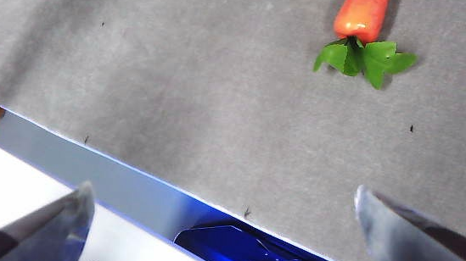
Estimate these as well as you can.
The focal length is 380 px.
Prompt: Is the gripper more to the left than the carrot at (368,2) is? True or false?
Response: True

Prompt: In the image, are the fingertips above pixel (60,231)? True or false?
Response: True.

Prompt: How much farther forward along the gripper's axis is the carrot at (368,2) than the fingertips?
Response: 24.3 cm from the fingertips.

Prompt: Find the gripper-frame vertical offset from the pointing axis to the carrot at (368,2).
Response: Go 4.9 cm up.

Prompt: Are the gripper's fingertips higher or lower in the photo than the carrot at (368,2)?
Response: The gripper's fingertips are lower in the photo.

